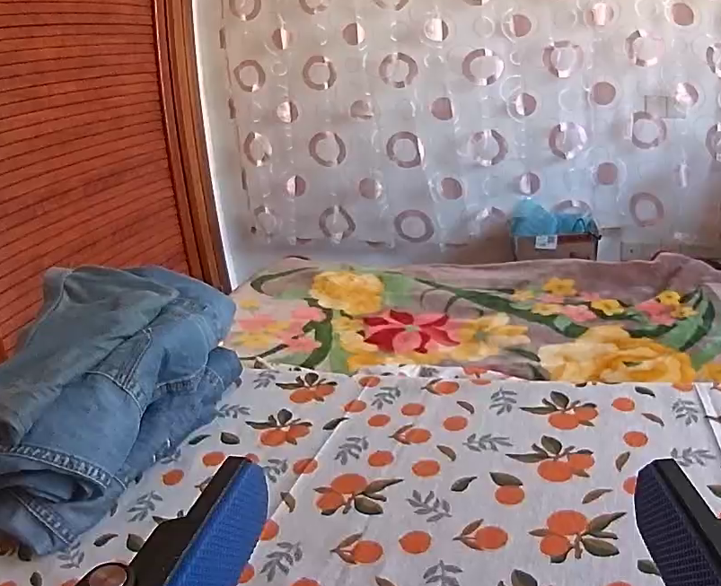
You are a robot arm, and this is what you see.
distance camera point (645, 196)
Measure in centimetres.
189.8
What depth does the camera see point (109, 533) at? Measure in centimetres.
35.9
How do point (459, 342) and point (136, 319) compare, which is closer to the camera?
point (136, 319)
